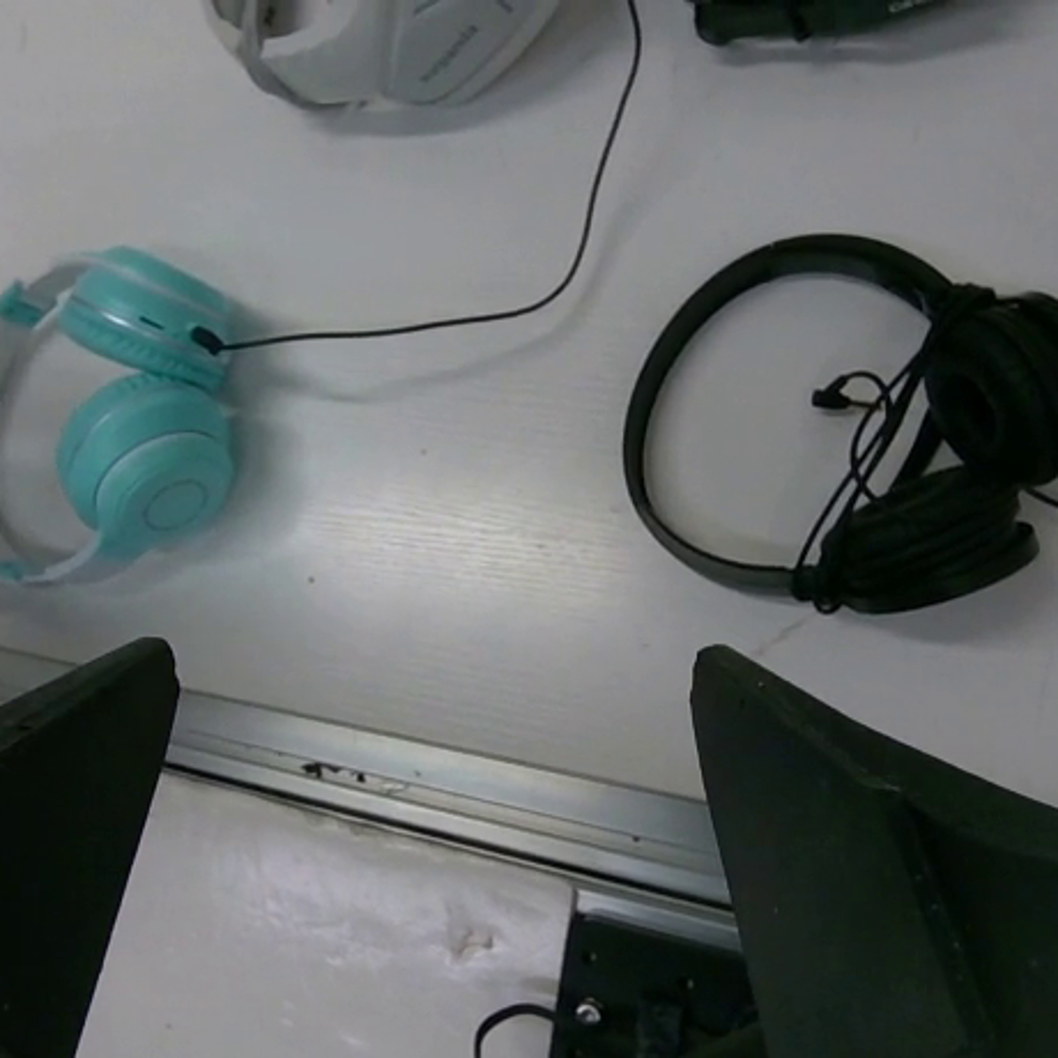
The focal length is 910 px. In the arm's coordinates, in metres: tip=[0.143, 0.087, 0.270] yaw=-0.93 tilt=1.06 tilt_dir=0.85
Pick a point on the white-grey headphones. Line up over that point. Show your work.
White-grey headphones: pixel (323, 51)
Spot straight below the gripper: (668, 673)
Offset right in the picture ≈ -0.137 m
Offset up in the picture ≈ 0.284 m
Picture right, in the arm's axes = (cos(yaw), sin(yaw)) = (cos(-0.93), sin(-0.93)) = (0.598, -0.802)
Picture up, in the arm's axes = (-sin(yaw), cos(yaw)) = (0.802, 0.598)
Move = offset right · picture right + offset up · picture up = -0.137 · (0.598, -0.802) + 0.284 · (0.802, 0.598) = (0.146, 0.280) m
New position = tip + move = (0.143, 0.087) + (0.146, 0.280) = (0.289, 0.367) m
Length of the move = √(0.146² + 0.280²) = 0.316 m
Lined up before the move (within 0.02 m)? 0.316 ≥ 0.02, so no
